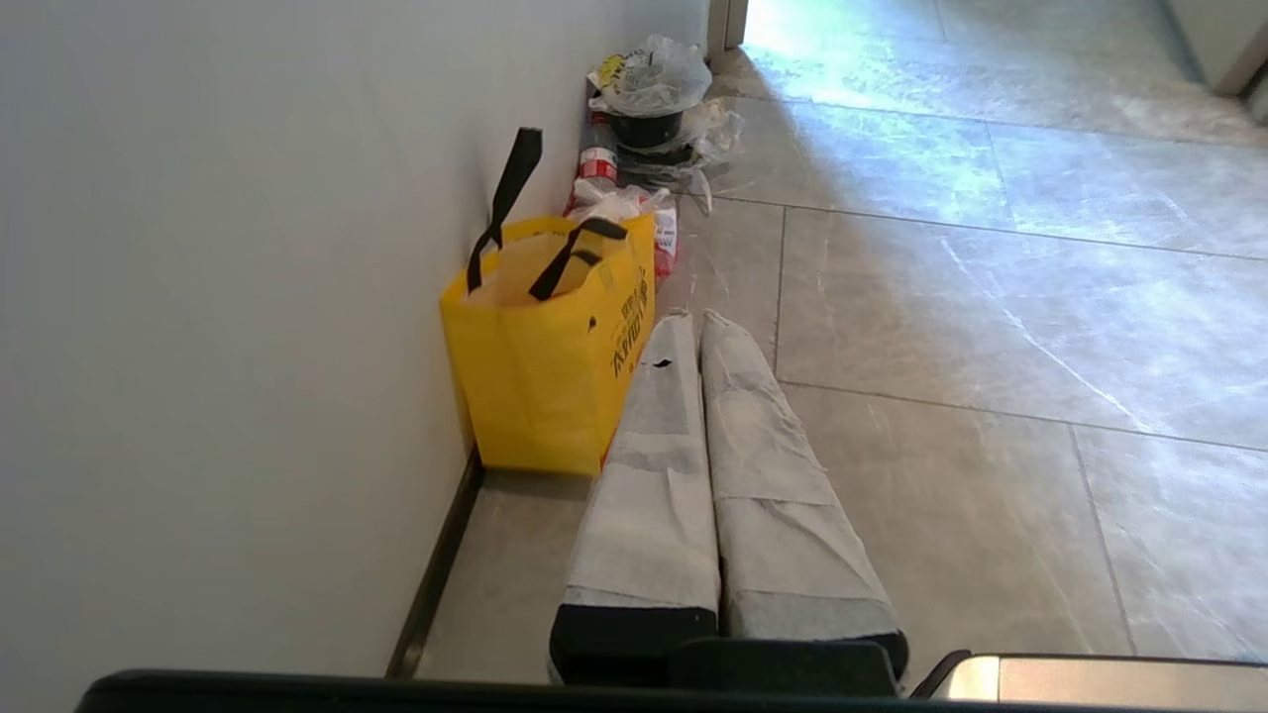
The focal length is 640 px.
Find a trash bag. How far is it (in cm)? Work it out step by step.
Location: (654, 80)
Edges: (602, 100), (703, 58)
Apparent size = sqrt((703 - 602)^2 + (100 - 58)^2) = 109 px
Real size: about 20.0 cm
Distance from the camera = focal length * real size / apparent size = 640 * 20.0 / 109 = 117.4 cm
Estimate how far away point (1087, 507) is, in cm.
81.3
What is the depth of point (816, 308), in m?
1.035
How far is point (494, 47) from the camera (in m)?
0.711
